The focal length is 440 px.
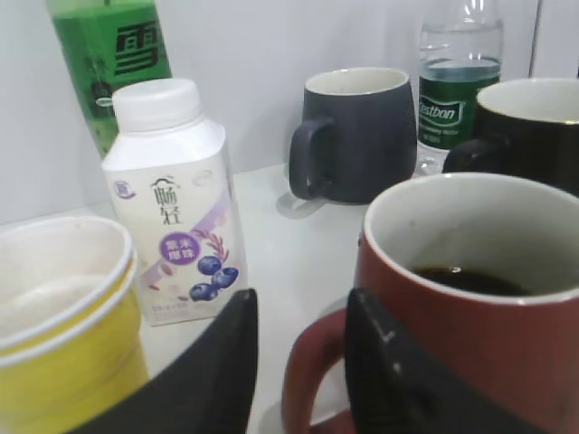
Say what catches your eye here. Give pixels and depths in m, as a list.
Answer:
- red cup [469, 297]: 0.101 m

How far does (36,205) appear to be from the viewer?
33.7 centimetres

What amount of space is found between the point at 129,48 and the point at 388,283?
0.623 ft

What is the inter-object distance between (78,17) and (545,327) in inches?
9.19

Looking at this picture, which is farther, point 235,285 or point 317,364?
point 235,285

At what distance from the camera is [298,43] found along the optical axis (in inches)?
13.74

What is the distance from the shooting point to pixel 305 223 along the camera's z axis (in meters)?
0.274

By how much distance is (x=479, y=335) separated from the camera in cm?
10.2

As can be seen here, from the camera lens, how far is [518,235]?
0.145 m

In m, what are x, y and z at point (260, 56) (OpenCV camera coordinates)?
(-0.023, -0.112, 0.343)

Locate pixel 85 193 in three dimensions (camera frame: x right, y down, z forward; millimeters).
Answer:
(-157, -6, 345)

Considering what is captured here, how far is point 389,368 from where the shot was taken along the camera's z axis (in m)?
0.079

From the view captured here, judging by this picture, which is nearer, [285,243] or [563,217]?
[563,217]

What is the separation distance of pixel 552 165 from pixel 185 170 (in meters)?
0.160

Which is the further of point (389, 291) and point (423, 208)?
point (423, 208)

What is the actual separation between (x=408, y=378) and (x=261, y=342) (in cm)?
13.2

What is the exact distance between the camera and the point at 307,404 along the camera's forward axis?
0.121 meters

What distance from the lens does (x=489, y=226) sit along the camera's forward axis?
0.492ft
